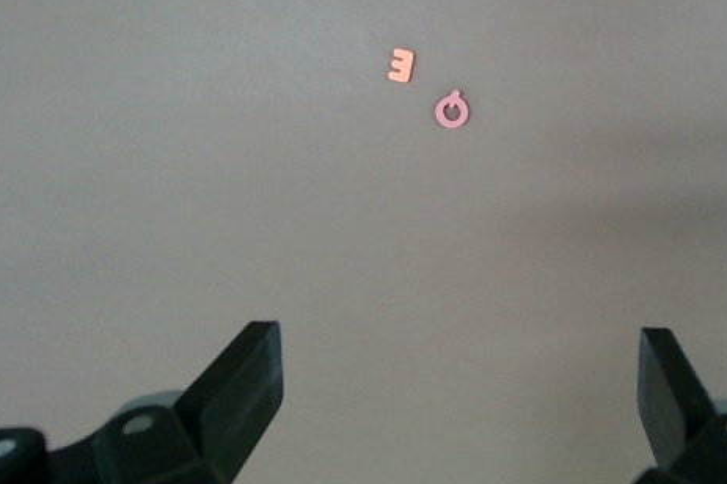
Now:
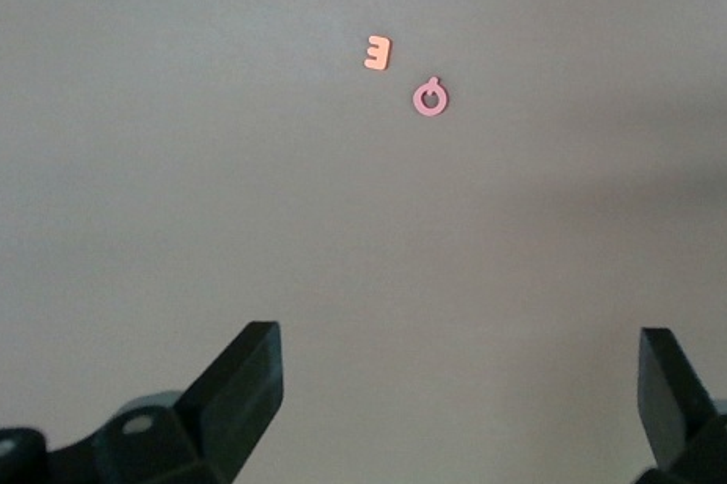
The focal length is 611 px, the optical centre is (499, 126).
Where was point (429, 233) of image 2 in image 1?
[448, 244]
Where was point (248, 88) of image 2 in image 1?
[273, 98]
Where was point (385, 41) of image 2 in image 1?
[409, 54]
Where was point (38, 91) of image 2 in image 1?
[67, 99]
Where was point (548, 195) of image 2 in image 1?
[566, 208]
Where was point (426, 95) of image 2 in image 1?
[448, 107]
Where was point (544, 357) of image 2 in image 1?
[559, 370]
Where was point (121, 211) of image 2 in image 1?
[144, 218]
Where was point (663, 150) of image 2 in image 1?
[680, 165]
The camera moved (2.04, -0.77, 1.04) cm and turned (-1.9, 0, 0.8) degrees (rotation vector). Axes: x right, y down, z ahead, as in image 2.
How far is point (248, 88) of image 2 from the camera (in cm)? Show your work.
In image 1: (273, 98)
Lens distortion: small
With the camera's turn undone = (273, 98) rotated by (1.9, 0, -0.8) degrees = (272, 81)
Shift in x = 272 - 248 = 24 px
Pixels from centre = 272 - 499 = -227 px
Depth = (focal length * move right - pixels from centre * move ahead) / shift = (611 * 2.04 - (-227) * 1.04) / 24 = (1246.44 - (-236.08)) / 24 = 1482.52 / 24 = 61.8 cm
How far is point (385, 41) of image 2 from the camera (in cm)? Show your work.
In image 1: (409, 54)
Lens distortion: small
With the camera's turn undone = (409, 54) rotated by (1.9, 0, -0.8) degrees = (407, 35)
Shift in x = 407 - 385 = 22 px
Pixels from centre = 407 - 499 = -92 px
Depth = (focal length * move right - pixels from centre * move ahead) / shift = (611 * 2.04 - (-92) * 1.04) / 22 = (1246.44 - (-95.68)) / 22 = 1342.12 / 22 = 61.0 cm
